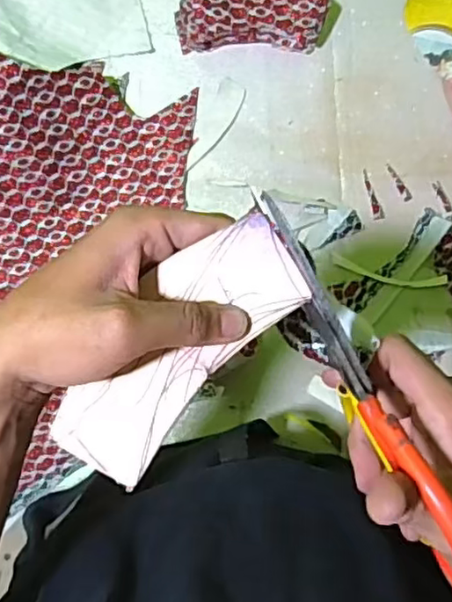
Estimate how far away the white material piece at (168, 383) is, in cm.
28.5
